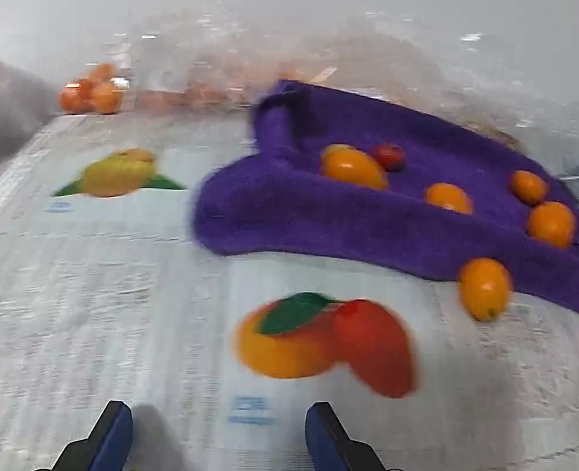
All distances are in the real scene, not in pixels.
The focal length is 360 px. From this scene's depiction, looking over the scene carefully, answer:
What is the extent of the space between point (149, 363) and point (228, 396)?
33mm

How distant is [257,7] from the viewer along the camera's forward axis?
383 mm

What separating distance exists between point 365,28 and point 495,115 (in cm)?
18.0

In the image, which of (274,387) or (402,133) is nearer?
(274,387)

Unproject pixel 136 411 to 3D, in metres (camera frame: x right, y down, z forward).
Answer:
(-0.053, 0.061, 0.107)

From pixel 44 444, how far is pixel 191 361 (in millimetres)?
66

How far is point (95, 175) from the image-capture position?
222 millimetres

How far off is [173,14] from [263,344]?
1.141 feet

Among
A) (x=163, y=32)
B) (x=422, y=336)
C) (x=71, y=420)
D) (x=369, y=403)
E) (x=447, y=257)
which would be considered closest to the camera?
(x=71, y=420)

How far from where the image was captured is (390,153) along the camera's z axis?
27.3 centimetres

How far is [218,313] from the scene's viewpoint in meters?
0.15

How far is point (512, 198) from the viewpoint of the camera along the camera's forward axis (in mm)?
324

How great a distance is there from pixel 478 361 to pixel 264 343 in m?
0.11

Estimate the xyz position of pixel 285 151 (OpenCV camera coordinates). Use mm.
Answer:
(-1, -45, 189)

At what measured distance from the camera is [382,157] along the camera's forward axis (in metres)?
0.28

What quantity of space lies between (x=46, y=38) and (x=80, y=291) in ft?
1.47

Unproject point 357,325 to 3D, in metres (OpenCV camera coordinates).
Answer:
(0.032, 0.039, 0.158)

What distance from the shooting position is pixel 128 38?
30.2 cm

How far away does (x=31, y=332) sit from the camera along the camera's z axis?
121 millimetres

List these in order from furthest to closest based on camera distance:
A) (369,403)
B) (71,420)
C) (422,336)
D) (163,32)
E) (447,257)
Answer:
(163,32) → (447,257) → (422,336) → (369,403) → (71,420)

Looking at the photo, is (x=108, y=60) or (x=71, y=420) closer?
(x=71, y=420)

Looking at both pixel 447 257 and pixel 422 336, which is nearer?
pixel 422 336

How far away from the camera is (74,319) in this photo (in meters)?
0.13
